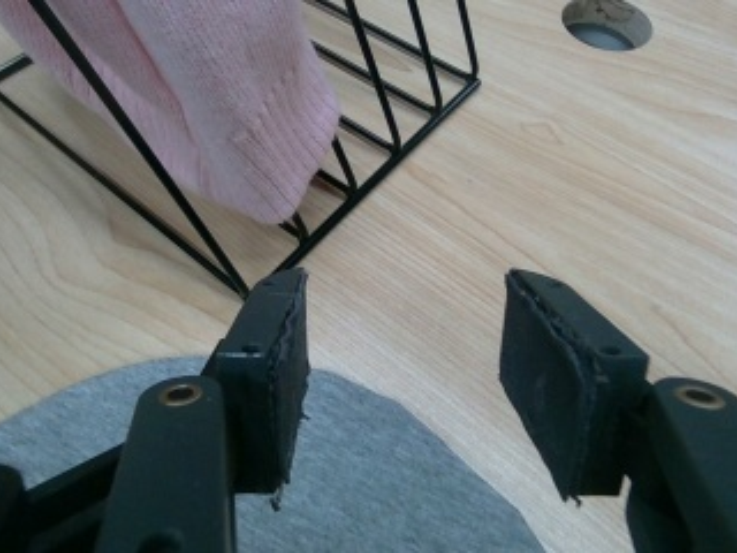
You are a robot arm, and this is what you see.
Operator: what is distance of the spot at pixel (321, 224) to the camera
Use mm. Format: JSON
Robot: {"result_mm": 206}
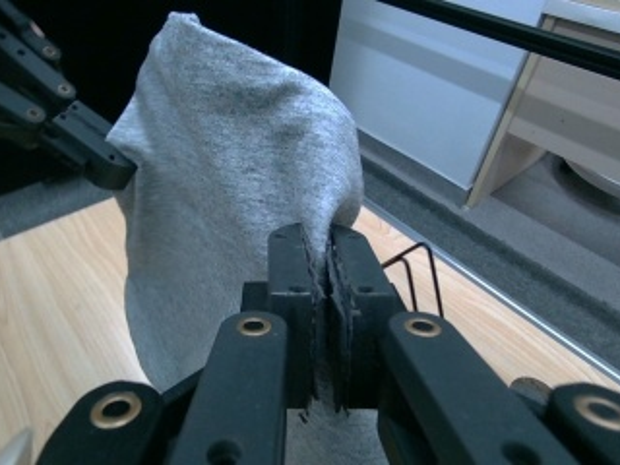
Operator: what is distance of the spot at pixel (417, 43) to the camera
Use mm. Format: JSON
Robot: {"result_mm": 1442}
